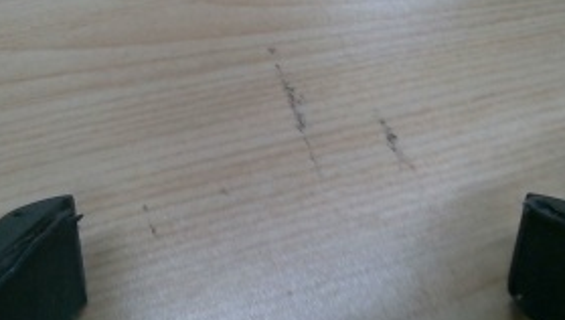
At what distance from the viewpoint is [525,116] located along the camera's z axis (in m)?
0.122

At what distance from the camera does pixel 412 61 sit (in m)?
0.129

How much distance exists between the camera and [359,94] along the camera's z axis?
0.402ft

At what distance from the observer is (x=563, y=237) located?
7.6 cm

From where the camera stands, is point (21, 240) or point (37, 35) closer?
point (21, 240)

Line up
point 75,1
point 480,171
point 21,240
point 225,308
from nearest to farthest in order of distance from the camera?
1. point 21,240
2. point 225,308
3. point 480,171
4. point 75,1

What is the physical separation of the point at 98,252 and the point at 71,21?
0.074 meters

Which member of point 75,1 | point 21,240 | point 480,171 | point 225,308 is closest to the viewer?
point 21,240

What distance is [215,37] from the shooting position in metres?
0.129

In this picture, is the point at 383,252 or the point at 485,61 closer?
the point at 383,252

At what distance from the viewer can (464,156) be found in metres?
0.115

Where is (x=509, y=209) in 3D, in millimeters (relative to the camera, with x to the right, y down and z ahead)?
(54, 12, 108)

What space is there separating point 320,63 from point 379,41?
20mm

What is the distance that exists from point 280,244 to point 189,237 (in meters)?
0.021

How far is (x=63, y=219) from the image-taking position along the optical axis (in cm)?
7.3

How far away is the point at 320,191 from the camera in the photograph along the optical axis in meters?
0.107

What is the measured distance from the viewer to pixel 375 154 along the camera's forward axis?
4.46 inches

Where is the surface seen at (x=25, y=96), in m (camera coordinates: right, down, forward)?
(-0.070, -0.017, 0.115)

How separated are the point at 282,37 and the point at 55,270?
9.0 centimetres

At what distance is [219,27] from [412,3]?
6.0cm

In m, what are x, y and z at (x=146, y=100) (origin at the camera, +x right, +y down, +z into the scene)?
(-0.037, -0.016, 0.117)

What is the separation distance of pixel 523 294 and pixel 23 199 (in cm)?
11.4

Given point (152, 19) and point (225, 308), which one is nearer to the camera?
point (225, 308)
